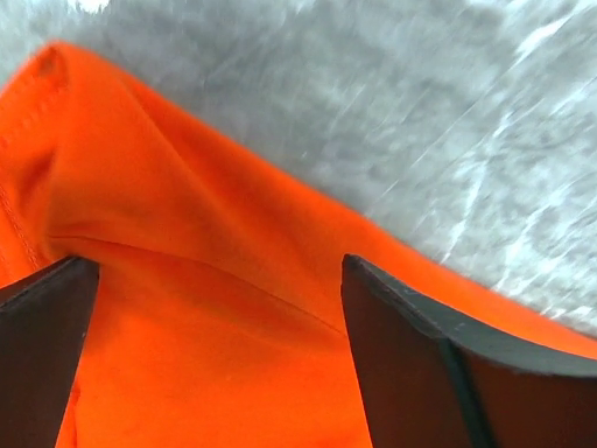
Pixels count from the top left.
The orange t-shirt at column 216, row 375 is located 6.1 centimeters from the end effector's fingertips.
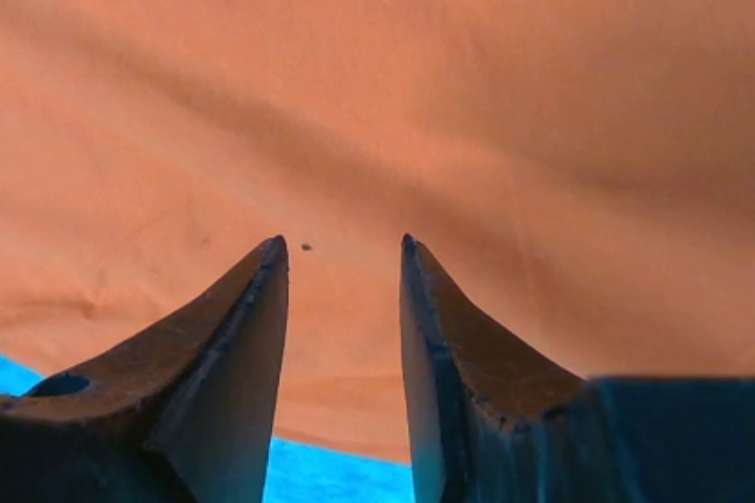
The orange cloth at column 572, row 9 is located 7.6 centimeters from the end effector's fingertips.
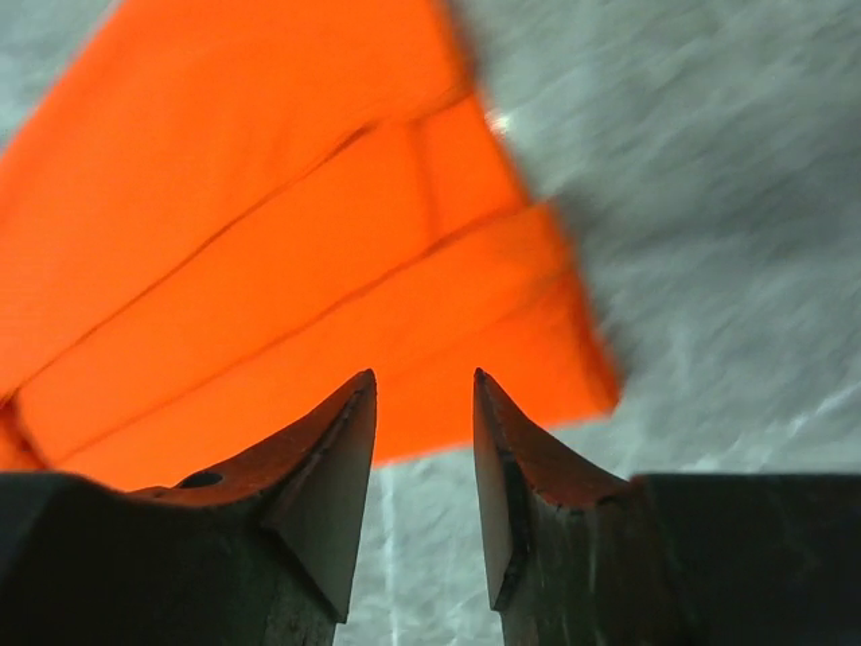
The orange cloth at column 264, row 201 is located 11.8 centimeters from the end effector's fingertips.
